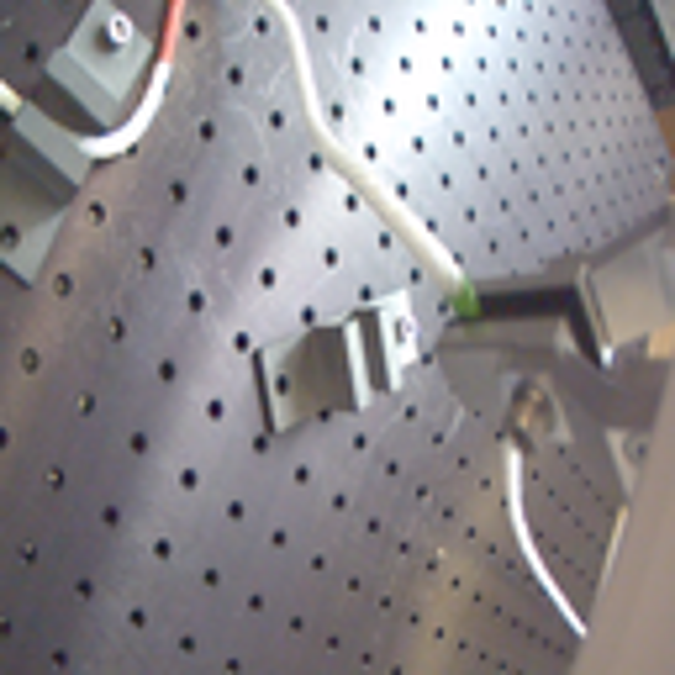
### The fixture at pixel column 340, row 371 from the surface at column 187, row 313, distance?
0.067 m

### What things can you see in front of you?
I can see grey metal brackets, white cables, a cable with a red section, and a metal board full of holes.

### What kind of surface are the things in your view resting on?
They are on a shiny grey metal surface with a regular grid of holes.

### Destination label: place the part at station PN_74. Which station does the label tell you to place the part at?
The label says to place the part at station PN_74.

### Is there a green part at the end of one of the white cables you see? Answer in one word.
Yes

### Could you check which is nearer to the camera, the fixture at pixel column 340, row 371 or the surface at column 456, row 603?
The fixture at pixel column 340, row 371

